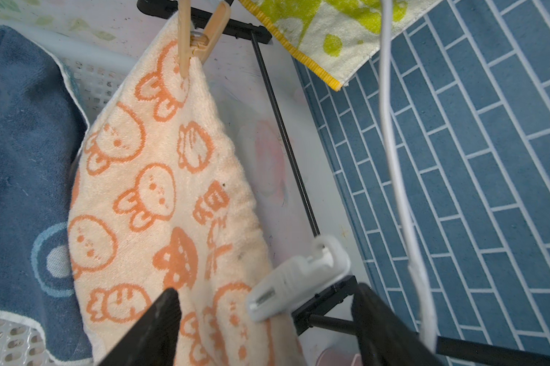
* **left or right from the jaws to the tan clothespin at (184, 21):** left
* **the orange-cream towel at (164, 193) fingertip range (cm):** 15.5
* **approach-axis distance from the jaw tips to the tan clothespin at (184, 21) (cm):** 16.9
